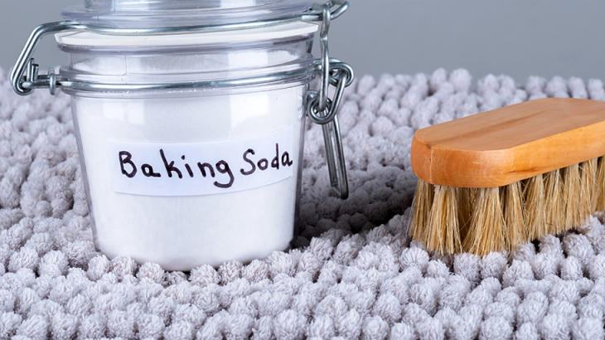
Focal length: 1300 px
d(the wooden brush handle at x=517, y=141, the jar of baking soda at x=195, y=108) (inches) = 4.4
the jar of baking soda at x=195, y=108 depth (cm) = 43.4
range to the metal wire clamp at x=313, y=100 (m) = 0.470
